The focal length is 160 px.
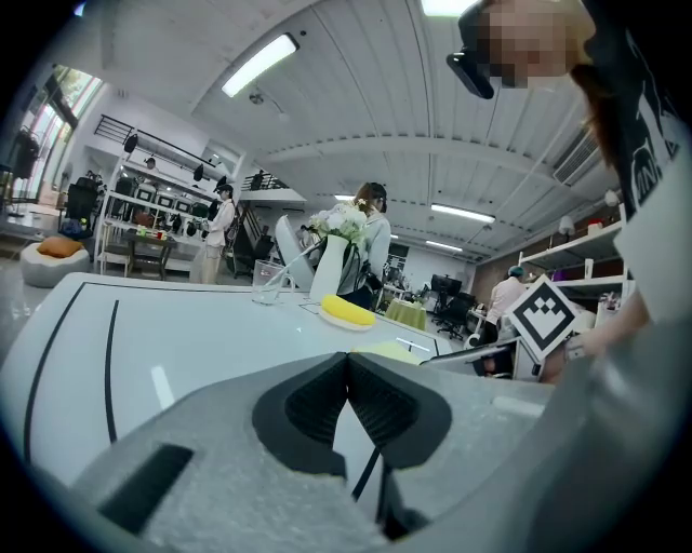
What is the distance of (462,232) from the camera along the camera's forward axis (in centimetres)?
407.7

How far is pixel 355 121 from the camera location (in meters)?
1.817

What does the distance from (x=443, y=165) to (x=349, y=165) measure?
1785mm

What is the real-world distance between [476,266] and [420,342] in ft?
19.312

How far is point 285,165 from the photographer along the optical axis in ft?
11.354

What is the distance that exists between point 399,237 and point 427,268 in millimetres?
1360

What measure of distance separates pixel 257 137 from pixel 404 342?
4114 mm

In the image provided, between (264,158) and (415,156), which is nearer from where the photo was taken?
(415,156)

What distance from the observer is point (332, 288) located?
1.870 feet

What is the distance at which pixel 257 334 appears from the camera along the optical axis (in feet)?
0.807

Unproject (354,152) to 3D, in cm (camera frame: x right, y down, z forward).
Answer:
(15.1, -216.5, 253.7)

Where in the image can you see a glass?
(268, 284)

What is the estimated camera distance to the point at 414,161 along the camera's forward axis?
2291 millimetres

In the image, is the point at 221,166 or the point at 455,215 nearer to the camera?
the point at 455,215

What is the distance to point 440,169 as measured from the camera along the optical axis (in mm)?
2211

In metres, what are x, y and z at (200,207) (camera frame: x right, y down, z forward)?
(-2.457, -1.109, 2.113)

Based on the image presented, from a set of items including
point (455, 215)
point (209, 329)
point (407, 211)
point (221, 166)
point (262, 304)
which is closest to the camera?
point (209, 329)

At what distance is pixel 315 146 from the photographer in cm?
247.5
